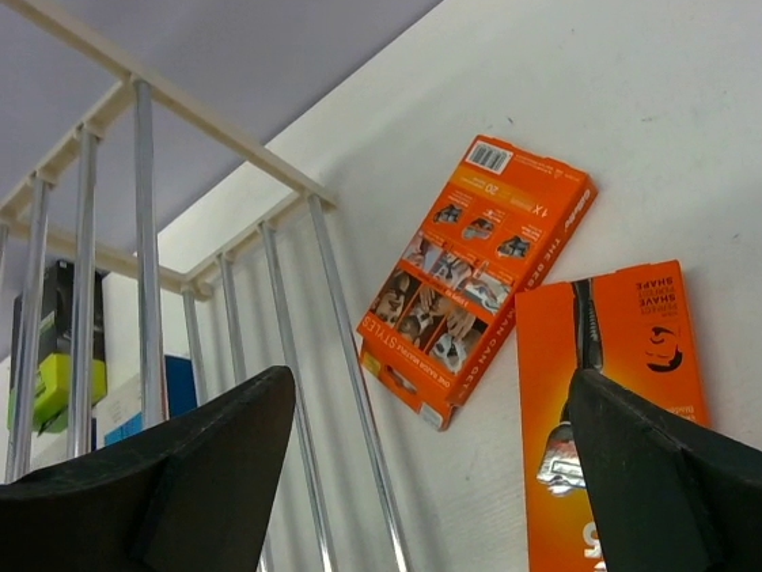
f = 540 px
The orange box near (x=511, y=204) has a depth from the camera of 362 mm.
